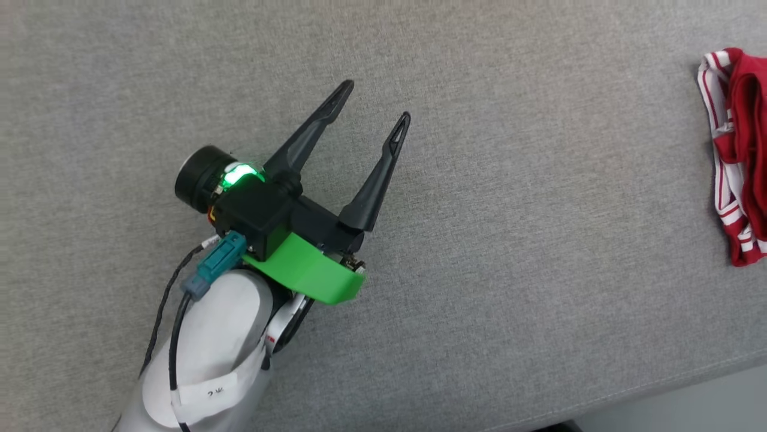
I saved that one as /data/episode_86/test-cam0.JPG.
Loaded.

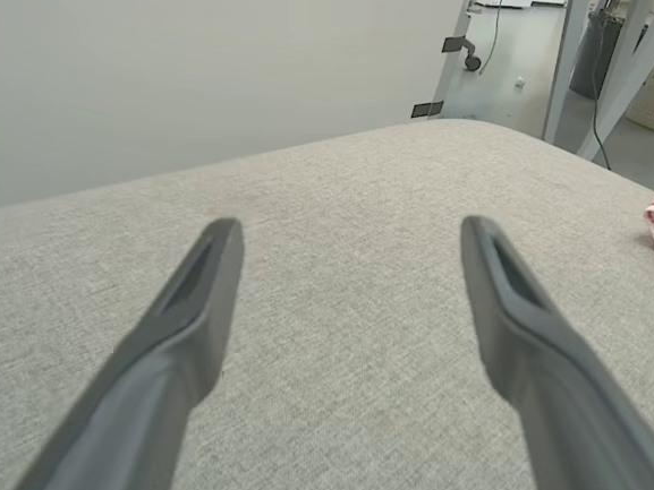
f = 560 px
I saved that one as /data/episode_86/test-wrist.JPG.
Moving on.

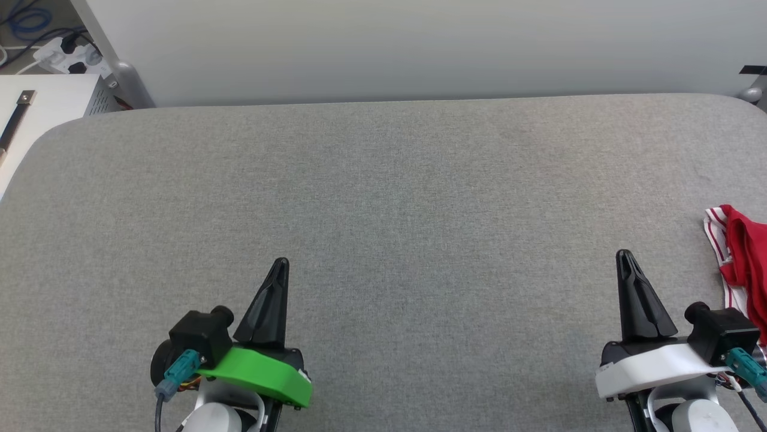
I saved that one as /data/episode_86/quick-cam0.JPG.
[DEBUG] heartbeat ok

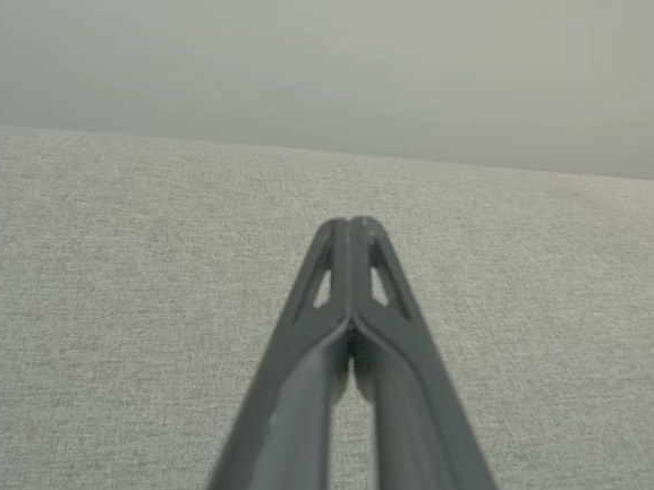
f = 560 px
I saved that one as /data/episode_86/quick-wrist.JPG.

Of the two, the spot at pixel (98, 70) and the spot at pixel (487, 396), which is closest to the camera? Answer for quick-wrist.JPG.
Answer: the spot at pixel (487, 396)
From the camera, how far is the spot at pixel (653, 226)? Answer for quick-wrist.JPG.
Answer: 441 millimeters
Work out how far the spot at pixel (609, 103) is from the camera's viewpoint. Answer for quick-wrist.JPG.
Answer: 685 millimeters
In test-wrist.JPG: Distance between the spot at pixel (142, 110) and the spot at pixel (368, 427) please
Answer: 401 millimeters
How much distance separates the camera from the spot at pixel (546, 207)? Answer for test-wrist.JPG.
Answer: 373 millimeters
